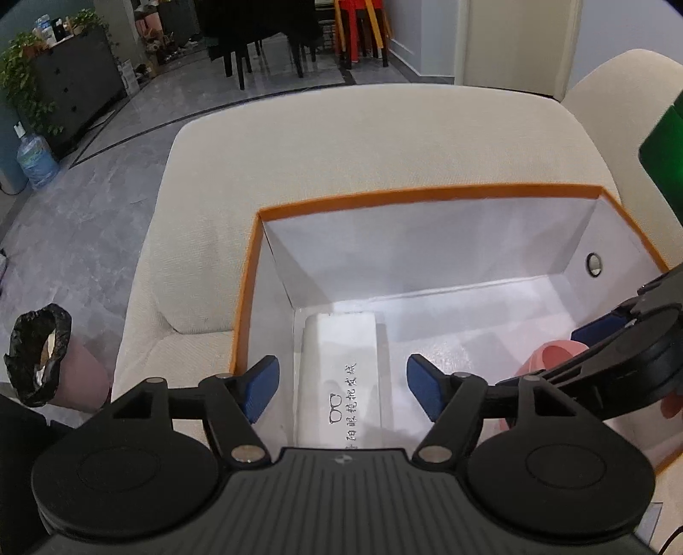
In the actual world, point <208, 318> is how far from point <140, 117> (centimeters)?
230 cm
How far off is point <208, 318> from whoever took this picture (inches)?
11 in
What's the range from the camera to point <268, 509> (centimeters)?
4 cm
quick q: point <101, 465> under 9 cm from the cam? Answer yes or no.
Yes
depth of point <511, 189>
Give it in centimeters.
20 cm
